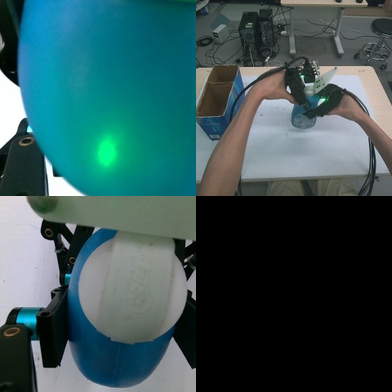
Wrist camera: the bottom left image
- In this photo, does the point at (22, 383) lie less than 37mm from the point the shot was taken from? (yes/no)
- No
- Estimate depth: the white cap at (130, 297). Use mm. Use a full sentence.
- From the lens, the white cap at (130, 297) is about 61mm away.
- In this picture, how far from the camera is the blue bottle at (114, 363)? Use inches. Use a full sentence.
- The range from the camera to the blue bottle at (114, 363) is 3.2in.
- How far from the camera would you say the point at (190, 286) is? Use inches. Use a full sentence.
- The point at (190, 286) is at a depth of 11.5in.
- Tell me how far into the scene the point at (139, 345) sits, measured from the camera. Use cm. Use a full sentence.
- The z-distance from the camera to the point at (139, 345) is 7.8cm.
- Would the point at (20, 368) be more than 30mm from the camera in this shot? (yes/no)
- Yes
